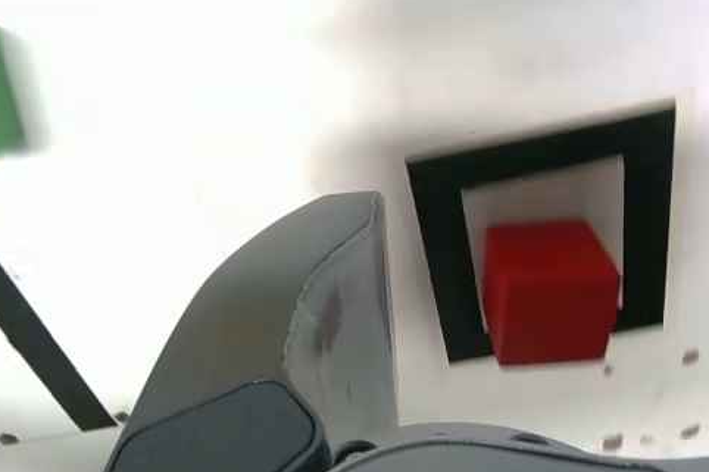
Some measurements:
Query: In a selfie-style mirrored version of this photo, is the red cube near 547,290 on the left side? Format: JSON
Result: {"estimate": "yes"}
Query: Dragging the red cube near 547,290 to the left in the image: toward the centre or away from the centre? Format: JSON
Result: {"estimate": "toward the centre"}
